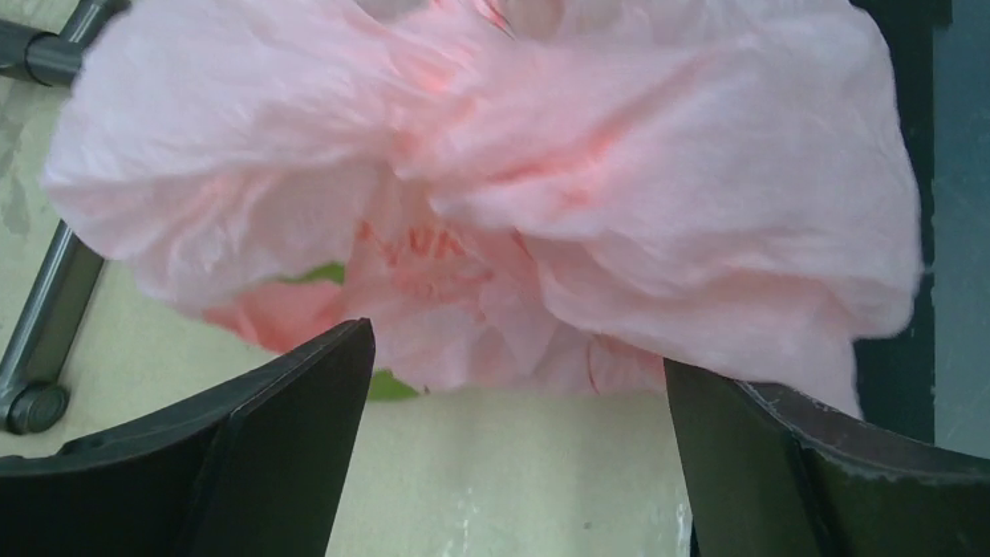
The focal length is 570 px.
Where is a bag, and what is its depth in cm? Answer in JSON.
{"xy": [577, 171], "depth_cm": 10.4}
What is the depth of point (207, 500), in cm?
7.5
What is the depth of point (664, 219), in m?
0.099
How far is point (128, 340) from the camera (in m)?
0.287
